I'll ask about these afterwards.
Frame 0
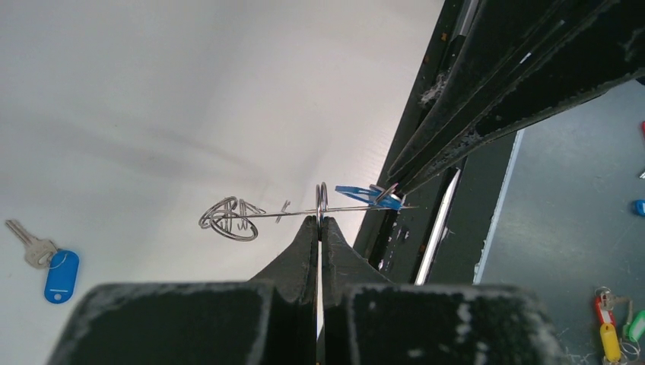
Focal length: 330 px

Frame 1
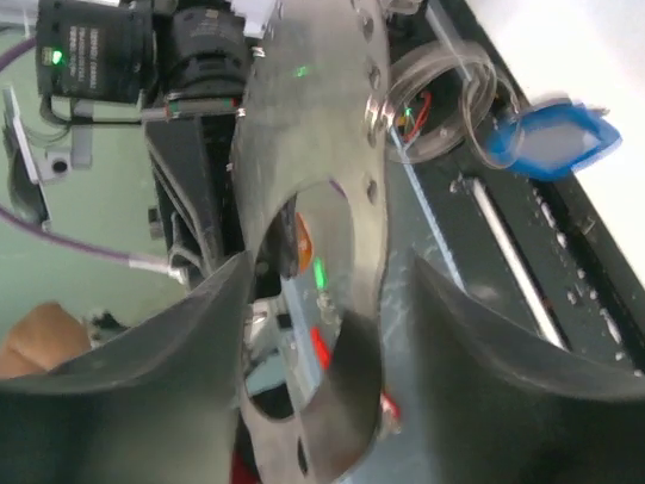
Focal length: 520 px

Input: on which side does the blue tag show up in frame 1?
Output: right
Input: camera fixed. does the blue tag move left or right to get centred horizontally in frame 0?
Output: right
